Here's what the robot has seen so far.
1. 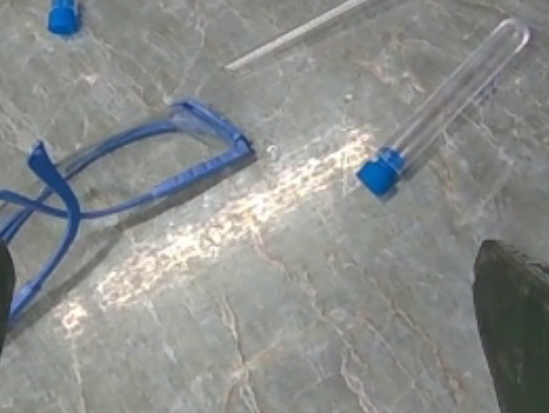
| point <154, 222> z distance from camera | 352 mm. |
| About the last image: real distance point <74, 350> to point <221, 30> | 152 mm. |
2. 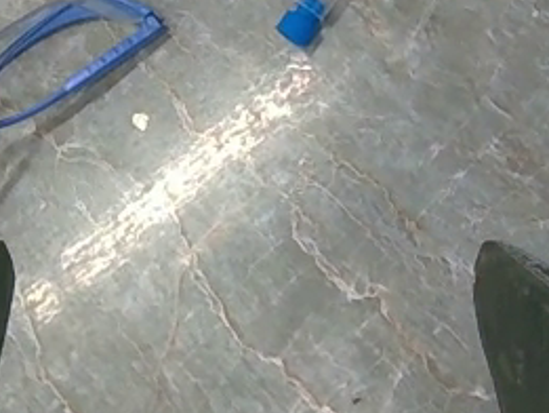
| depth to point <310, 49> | 302 mm. |
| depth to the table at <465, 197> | 282 mm. |
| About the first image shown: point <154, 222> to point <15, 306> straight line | 70 mm. |
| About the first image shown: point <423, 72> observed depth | 332 mm. |
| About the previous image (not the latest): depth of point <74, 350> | 351 mm. |
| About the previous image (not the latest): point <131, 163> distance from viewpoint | 361 mm. |
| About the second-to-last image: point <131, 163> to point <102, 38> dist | 64 mm. |
